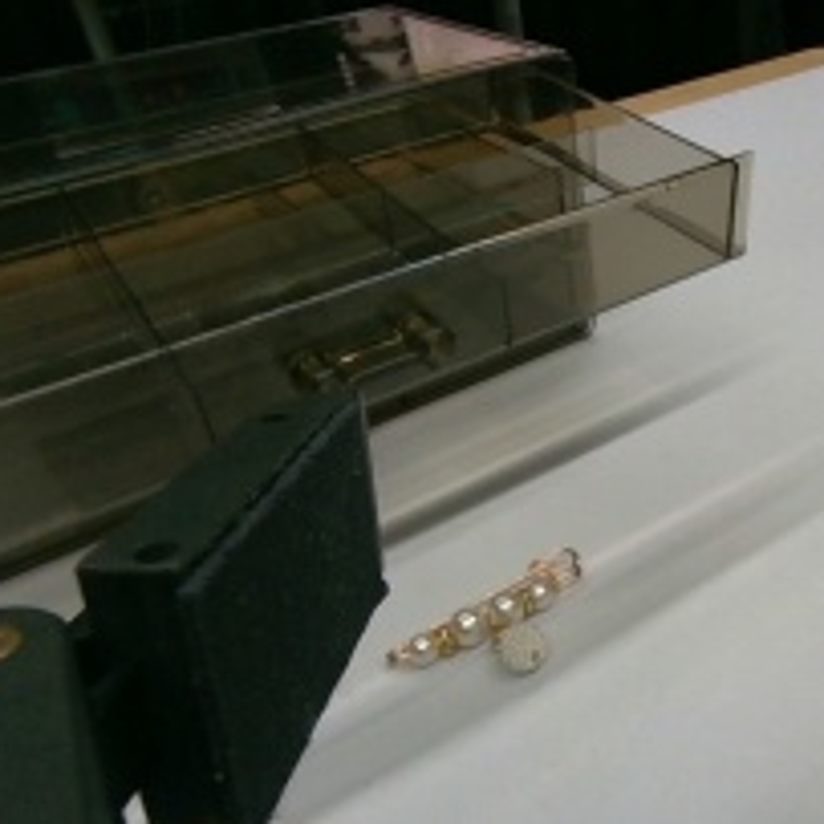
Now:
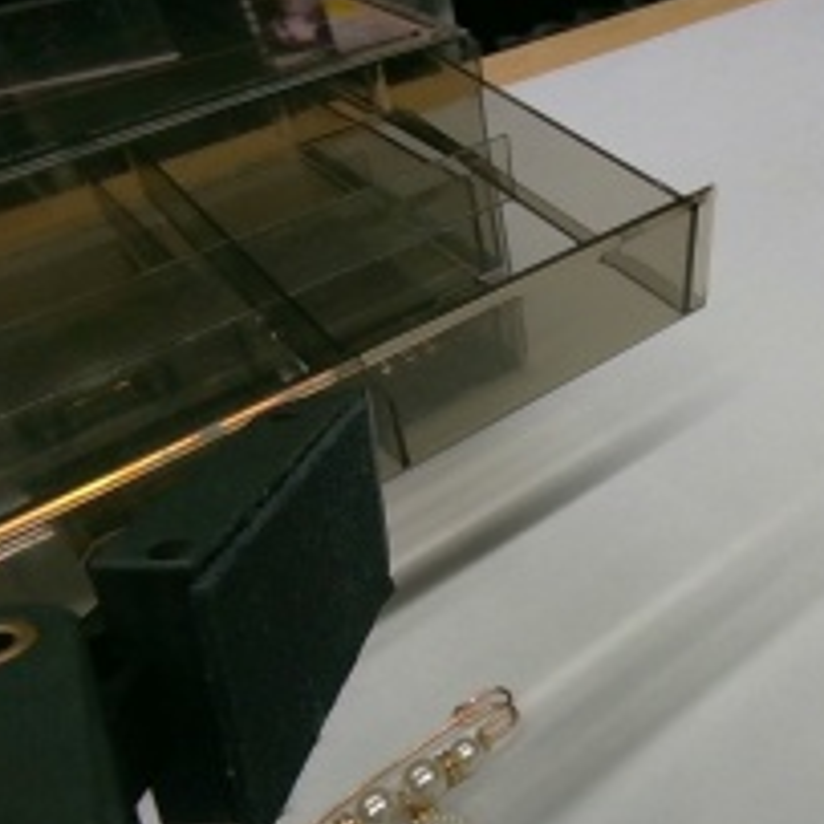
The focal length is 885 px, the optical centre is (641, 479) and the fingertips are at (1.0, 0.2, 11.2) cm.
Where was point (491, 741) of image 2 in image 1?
[560, 588]
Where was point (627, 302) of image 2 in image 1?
[677, 249]
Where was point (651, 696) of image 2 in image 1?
[692, 563]
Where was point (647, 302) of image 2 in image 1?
[695, 249]
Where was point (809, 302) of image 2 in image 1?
out of view
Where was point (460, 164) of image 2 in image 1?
[553, 159]
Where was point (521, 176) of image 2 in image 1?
[601, 163]
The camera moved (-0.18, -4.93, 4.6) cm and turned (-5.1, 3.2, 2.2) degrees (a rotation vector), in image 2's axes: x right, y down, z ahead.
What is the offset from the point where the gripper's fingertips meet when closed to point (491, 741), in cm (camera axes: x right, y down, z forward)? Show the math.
In image 1: (560, 588)
Lens distortion: small
Corrected for the turn = (560, 588) rotated by (5.1, -3.2, -2.2) degrees = (513, 513)
Parallax in y = 513 - 741 = -228 px
Pixels from centre = 513 - 479 = 34 px
Depth = (focal length * move down - pixels from centre * move ahead) / parallax = (885 * (-4.93) - 34 * 4.6) / (-228) = (-4363.05 - 156.4) / (-228) = -4519.45 / (-228) = 19.8 cm
Right of the camera = (x - centre x) * depth / focal length = (491 - 641) * 19.8 / 885 = -3.4 cm
Down from the camera = (y - centre y) * depth / focal length = (741 - 479) * 19.8 / 885 = 5.9 cm
Offset = (right, down, depth) - fingertips = (-3.4, 5.9, 19.8) - (1.0, 0.2, 11.2) = (-4.4, 5.7, 8.6) cm
Would closing now pinch that exact spot? no
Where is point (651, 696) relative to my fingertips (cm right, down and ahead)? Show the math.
In image 1: (692, 563)
Lens distortion: small
Corrected for the turn = (692, 563) rotated by (5.1, -3.2, -2.2) degrees = (644, 483)
Parallax in y = 483 - 696 = -213 px
Pixels from centre = 483 - 479 = 4 px
Depth = (focal length * move down - pixels from centre * move ahead) / parallax = (885 * (-4.93) - 4 * 4.6) / (-213) = (-4363.05 - 18.4) / (-213) = -4381.45 / (-213) = 20.6 cm
Right of the camera = (x - centre x) * depth / focal length = (651 - 641) * 20.6 / 885 = 0.2 cm
Down from the camera = (y - centre y) * depth / focal length = (696 - 479) * 20.6 / 885 = 5.1 cm
Offset = (right, down, depth) - fingertips = (0.2, 5.1, 20.6) - (1.0, 0.2, 11.2) = (-0.8, 4.9, 9.4) cm
Would closing now pinch that exact spot? no
